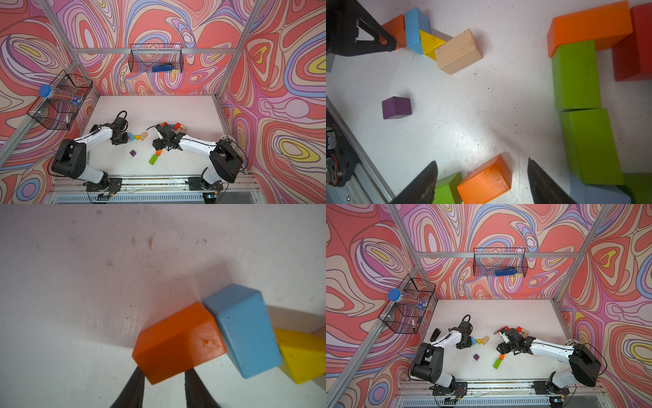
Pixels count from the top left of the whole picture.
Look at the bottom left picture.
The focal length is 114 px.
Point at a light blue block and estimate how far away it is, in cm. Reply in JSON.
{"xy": [247, 331], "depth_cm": 7.3}
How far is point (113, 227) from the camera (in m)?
0.08
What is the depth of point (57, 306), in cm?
9.9
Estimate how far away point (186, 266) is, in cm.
8.8
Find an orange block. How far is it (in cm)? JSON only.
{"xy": [176, 338], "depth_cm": 7.4}
